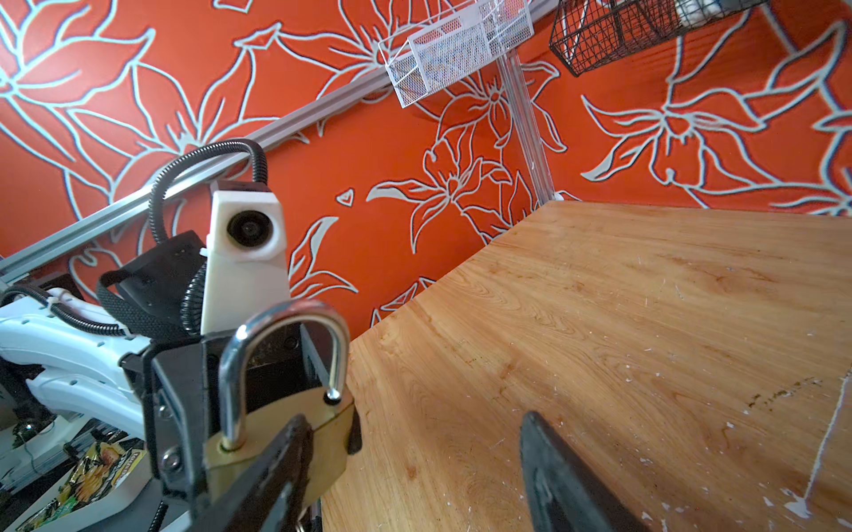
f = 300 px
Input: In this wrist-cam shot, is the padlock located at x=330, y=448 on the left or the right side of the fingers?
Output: The answer is left.
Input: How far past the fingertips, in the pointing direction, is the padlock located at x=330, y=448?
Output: Close to 0.9 centimetres.
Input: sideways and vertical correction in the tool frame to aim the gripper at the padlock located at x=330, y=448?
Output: It's 3.1 centimetres left and 2.3 centimetres down in the gripper's frame.
